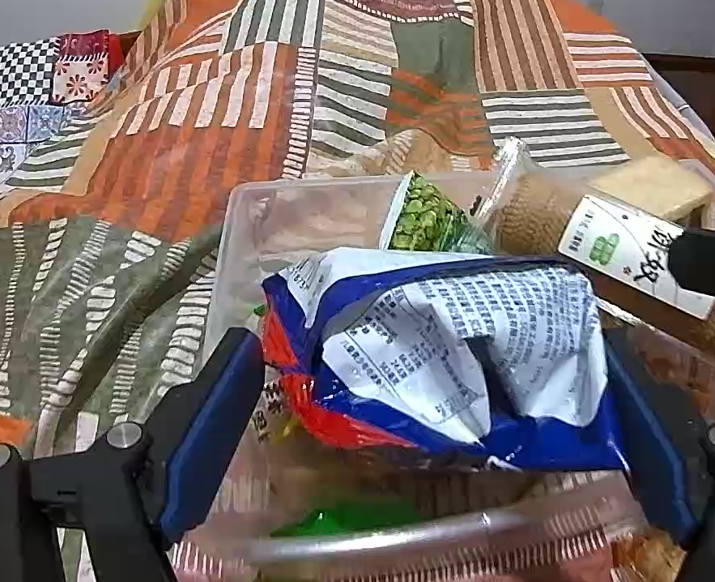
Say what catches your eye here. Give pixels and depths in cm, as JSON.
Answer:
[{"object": "patchwork blanket", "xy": [295, 100], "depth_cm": 41.4}]

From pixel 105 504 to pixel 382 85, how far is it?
457mm

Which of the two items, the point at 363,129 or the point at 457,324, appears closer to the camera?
the point at 457,324

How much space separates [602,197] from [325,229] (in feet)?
0.387

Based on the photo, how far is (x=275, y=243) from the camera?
0.219m

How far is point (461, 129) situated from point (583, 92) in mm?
163

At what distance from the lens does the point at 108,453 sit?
0.077 m

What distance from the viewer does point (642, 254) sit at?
14.9cm

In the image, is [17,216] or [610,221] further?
[17,216]

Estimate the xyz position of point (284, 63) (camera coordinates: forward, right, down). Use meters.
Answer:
(0.422, -0.072, -0.205)

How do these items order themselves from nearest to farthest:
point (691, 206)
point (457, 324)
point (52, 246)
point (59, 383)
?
point (457, 324) → point (691, 206) → point (59, 383) → point (52, 246)

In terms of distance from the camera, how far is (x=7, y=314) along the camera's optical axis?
0.254 meters

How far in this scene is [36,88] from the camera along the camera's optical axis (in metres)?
0.680

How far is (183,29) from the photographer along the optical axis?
527 mm

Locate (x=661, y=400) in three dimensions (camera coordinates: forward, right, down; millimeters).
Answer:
(79, 55, 23)

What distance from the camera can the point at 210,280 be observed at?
10.28 inches

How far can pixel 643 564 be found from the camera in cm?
15.3

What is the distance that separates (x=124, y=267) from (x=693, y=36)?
232.8cm
